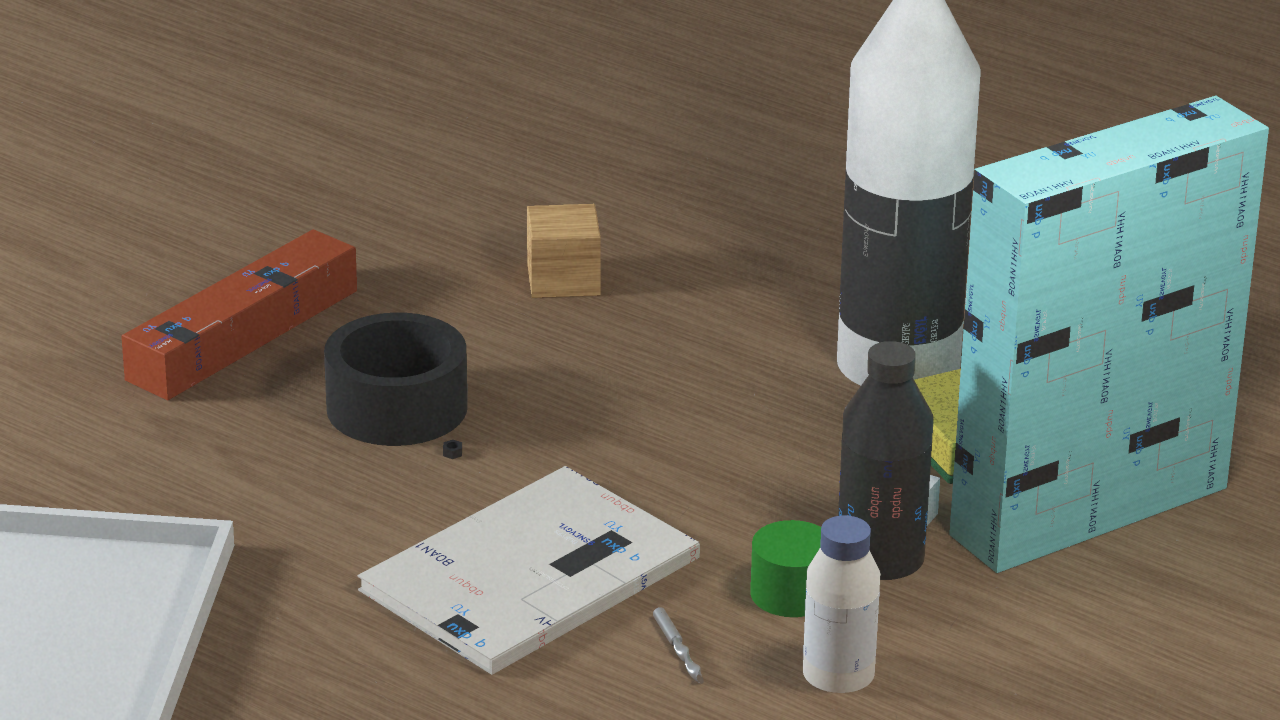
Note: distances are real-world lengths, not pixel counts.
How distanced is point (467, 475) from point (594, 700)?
26.5 cm

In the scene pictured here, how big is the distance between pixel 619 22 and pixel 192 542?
83.3 centimetres

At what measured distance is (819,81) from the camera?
2.891 meters

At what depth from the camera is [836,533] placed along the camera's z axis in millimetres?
2141

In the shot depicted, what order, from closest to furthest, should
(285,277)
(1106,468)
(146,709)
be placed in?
(146,709), (1106,468), (285,277)

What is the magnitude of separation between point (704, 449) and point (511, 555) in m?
0.194

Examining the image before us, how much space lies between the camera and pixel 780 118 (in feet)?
9.298

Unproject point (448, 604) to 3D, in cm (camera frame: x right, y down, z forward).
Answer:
(-12.1, 15.5, 223.7)

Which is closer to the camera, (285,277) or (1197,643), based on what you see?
(1197,643)

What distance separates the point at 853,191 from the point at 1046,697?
418 mm

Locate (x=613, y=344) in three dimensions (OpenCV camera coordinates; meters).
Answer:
(-0.019, -0.011, 2.533)

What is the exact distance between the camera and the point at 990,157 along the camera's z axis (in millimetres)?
2782

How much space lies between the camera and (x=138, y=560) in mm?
2290

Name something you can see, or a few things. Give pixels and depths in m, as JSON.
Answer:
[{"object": "cube", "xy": [563, 250], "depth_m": 2.568}, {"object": "book", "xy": [528, 568], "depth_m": 2.272}]

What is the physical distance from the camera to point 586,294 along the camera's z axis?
8.493ft

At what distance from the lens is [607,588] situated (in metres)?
2.254

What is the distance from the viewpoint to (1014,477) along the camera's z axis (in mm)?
2259

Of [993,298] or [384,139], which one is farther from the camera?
[384,139]
